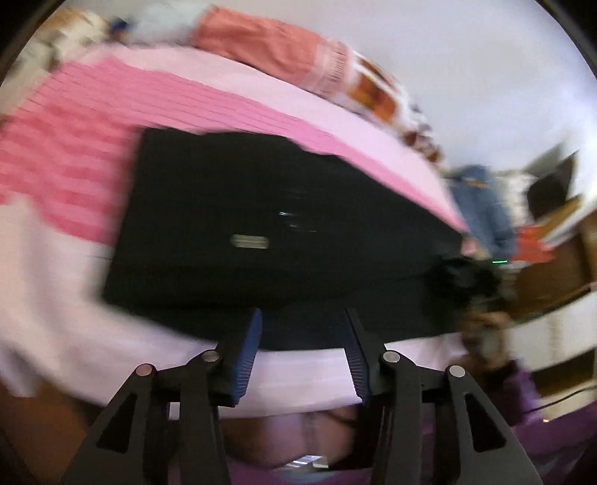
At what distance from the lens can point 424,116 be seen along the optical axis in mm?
617

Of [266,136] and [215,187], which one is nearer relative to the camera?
[215,187]

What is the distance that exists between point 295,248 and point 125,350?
0.577ft

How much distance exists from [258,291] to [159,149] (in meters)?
0.167

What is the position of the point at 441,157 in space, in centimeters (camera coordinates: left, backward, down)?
(-51.6, -66.4, -33.8)

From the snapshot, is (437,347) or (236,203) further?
(437,347)

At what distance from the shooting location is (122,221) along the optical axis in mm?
147

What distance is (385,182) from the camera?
0.419 meters

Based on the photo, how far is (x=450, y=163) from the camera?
2.778ft

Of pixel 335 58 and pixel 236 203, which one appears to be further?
pixel 335 58

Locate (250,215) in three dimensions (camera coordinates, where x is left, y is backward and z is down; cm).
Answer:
(4.5, -20.5, -3.3)

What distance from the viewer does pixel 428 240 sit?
35.1 centimetres

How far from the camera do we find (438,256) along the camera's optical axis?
35.0 centimetres

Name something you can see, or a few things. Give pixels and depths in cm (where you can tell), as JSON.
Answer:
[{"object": "checked pillow", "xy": [381, 93], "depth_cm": 43.5}, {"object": "orange cloth", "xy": [261, 45]}, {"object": "plain white wall", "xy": [485, 56]}, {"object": "darker pink striped cloth", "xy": [75, 149]}, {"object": "bed", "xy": [355, 138], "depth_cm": 42.5}]

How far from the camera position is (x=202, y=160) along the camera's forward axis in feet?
0.633

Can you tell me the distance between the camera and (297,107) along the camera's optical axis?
0.358 m

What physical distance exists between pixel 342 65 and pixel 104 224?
0.516 m

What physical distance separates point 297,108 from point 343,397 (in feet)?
1.451
